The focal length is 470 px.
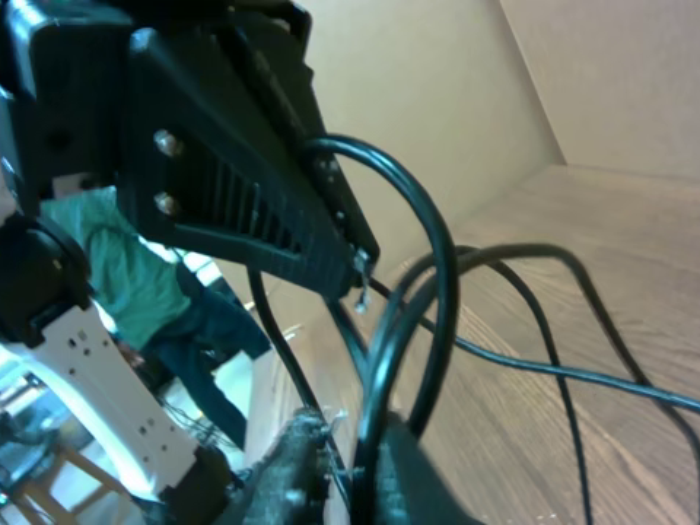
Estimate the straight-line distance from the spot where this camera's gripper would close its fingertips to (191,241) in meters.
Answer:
0.08

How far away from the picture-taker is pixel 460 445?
0.52m

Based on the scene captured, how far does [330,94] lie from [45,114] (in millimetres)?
960

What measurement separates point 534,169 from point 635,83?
15.89 inches

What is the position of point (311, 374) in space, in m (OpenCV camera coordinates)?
(-0.070, 0.203, 0.866)

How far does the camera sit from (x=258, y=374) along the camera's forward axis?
1011 mm

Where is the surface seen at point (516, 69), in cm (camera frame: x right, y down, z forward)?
(37.2, -43.1, 104.3)

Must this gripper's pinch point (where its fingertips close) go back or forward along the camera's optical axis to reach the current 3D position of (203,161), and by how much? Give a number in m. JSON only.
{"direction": "forward", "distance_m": 0.037}

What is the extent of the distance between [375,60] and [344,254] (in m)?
0.99

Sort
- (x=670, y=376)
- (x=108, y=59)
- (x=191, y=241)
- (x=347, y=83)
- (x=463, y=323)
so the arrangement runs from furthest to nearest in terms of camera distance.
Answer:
(x=347, y=83)
(x=463, y=323)
(x=670, y=376)
(x=191, y=241)
(x=108, y=59)

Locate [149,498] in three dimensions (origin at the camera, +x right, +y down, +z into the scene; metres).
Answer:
(-0.192, 0.225, 0.455)

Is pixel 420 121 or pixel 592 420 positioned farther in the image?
pixel 420 121

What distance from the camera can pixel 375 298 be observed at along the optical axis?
1024 mm

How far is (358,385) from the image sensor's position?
745 mm

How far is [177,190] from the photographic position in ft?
0.46

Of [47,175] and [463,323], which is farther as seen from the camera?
[463,323]

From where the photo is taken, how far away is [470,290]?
0.79m

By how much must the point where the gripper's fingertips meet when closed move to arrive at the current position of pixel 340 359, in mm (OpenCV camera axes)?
(-18, 139, 755)

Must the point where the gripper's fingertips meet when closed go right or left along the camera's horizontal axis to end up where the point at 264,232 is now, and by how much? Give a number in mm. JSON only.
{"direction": "left", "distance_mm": 25}

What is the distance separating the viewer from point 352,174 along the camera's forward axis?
1.06 metres

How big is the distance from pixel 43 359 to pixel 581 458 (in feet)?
1.50

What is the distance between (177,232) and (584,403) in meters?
0.46

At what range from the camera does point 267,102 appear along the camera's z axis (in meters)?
0.13

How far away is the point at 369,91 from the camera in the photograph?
3.378 feet

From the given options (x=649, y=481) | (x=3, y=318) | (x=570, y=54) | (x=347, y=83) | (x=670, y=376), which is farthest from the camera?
(x=347, y=83)

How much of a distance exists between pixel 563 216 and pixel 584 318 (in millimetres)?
308

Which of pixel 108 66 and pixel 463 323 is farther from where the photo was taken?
pixel 463 323
